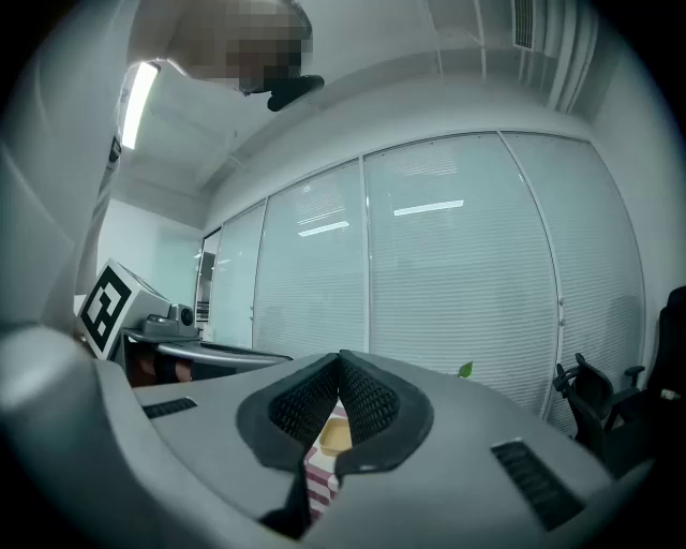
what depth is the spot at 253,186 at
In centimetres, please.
181.1 centimeters
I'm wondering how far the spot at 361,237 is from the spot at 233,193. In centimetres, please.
232.2 centimeters
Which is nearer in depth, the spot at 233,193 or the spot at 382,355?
The spot at 382,355
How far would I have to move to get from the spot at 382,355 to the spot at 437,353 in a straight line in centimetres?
30.0 centimeters
